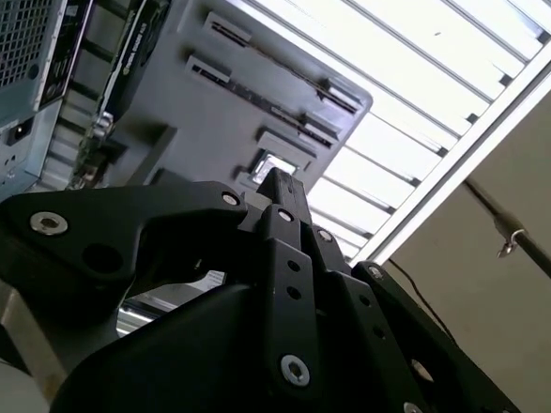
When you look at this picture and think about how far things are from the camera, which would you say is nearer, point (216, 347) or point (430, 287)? point (216, 347)
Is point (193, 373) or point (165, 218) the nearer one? point (193, 373)
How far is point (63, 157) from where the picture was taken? 36.5 centimetres
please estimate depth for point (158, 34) 26.3 centimetres
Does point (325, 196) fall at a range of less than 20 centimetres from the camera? no
